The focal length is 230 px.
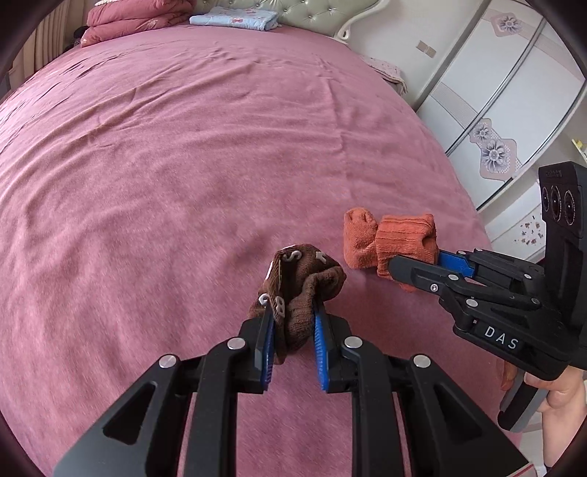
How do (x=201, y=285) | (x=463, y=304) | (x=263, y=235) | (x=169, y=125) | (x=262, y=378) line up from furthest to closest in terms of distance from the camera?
(x=169, y=125), (x=263, y=235), (x=201, y=285), (x=463, y=304), (x=262, y=378)

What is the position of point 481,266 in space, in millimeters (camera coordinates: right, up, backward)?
(143, -16, -129)

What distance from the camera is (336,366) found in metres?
0.071

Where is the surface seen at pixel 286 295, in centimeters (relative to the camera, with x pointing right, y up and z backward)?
(-0.4, -2.4, -10.8)

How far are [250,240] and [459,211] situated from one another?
343 mm

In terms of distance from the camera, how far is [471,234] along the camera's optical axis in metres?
0.285

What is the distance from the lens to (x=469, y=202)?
1.167 ft

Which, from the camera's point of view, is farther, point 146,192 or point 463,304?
point 146,192

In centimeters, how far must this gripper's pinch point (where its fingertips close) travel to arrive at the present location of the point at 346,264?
6.2

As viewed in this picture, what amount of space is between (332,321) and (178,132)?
234 mm

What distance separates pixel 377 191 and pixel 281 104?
0.611 ft

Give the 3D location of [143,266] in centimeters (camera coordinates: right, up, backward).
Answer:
(-9.9, -1.4, -12.5)

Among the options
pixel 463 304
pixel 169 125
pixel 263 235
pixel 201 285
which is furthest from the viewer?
pixel 169 125

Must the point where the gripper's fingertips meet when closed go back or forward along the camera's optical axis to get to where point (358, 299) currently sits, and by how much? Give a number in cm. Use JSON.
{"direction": "forward", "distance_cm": 2.9}

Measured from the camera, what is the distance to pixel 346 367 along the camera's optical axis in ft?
0.230

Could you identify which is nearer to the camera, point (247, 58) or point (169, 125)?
point (169, 125)

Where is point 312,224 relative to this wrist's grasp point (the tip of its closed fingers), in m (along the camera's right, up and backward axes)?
(0.015, 0.052, -0.053)

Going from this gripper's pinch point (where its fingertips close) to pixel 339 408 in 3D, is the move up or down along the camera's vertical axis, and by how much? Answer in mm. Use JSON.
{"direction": "down", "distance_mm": 70}

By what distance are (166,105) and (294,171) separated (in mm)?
202

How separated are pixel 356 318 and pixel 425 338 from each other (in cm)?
7.5

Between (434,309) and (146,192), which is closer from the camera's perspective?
(146,192)

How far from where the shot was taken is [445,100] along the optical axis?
126.1 centimetres

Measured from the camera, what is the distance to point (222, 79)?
0.286 m

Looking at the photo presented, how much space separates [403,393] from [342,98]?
45.7cm

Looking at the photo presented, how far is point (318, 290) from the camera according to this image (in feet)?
0.368

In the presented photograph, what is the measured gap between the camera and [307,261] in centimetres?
11.6

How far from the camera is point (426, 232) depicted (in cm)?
13.1
